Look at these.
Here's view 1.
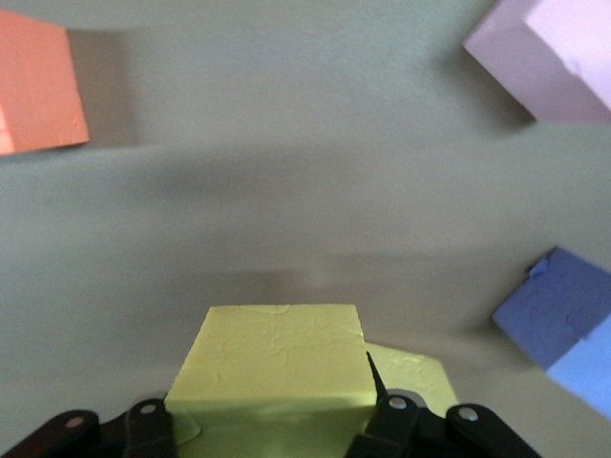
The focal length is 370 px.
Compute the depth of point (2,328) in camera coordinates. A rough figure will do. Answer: about 26 centimeters
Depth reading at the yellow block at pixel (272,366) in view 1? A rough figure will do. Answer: about 12 centimeters
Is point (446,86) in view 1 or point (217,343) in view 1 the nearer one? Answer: point (217,343) in view 1
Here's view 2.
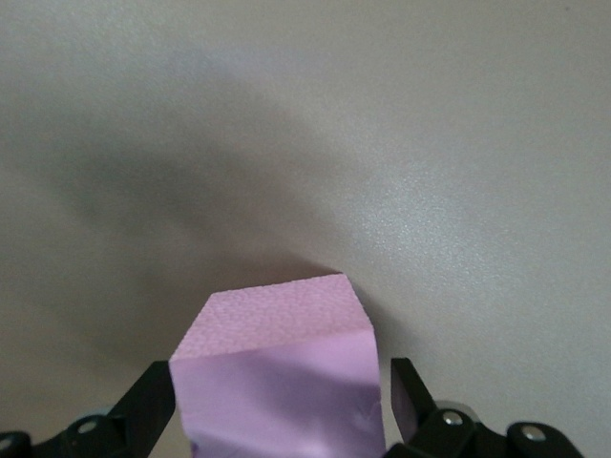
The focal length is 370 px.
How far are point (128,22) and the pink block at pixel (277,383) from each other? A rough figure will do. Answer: about 15 centimeters
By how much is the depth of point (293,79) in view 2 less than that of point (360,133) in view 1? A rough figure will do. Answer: 6 centimeters
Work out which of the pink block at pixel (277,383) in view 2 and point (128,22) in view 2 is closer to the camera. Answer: the pink block at pixel (277,383) in view 2
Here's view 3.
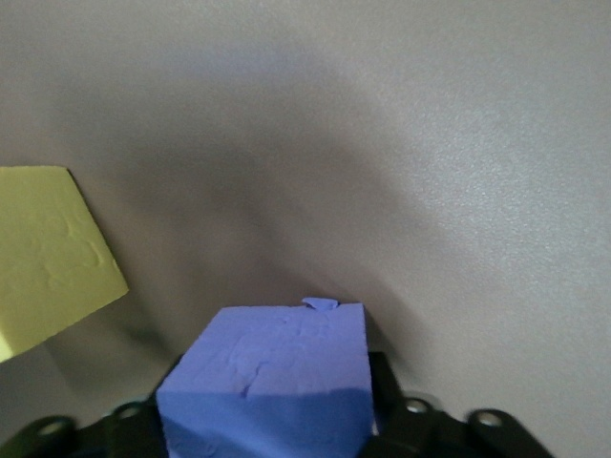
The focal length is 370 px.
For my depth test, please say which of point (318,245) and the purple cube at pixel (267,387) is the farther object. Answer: point (318,245)
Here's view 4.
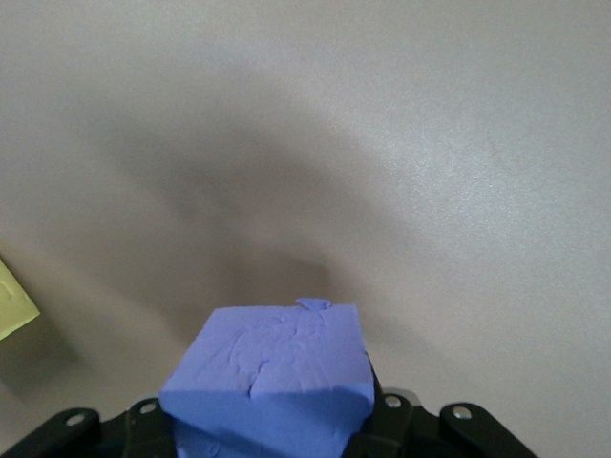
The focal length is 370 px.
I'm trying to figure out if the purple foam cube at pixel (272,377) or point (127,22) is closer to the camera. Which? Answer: the purple foam cube at pixel (272,377)
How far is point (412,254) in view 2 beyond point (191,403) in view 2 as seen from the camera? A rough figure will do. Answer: about 6 centimeters
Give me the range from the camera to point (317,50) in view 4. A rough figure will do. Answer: about 18 centimeters
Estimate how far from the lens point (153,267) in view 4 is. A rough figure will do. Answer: about 21 centimeters
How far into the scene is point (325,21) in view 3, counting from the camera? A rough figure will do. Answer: about 13 centimeters
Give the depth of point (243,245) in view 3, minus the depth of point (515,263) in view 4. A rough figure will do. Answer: -3 centimeters
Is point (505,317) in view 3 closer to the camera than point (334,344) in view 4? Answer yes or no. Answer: no
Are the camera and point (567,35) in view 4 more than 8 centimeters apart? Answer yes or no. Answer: yes
